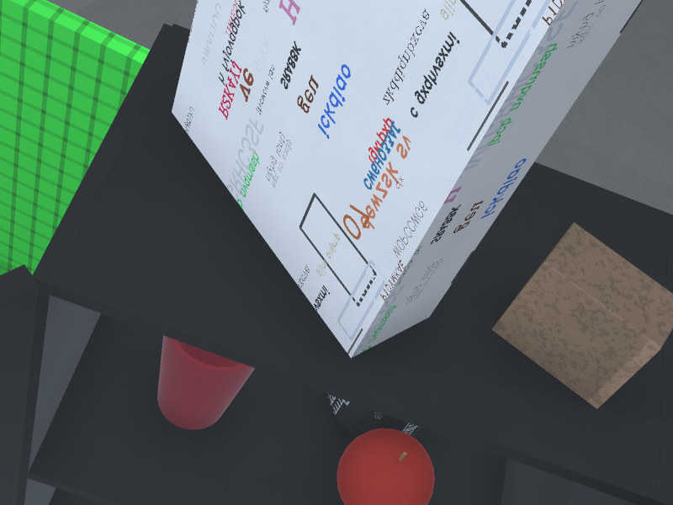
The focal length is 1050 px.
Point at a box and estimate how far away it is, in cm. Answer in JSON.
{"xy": [588, 316], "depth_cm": 55.1}
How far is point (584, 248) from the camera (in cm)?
56.0
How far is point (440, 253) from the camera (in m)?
0.510
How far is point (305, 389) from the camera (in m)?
0.827
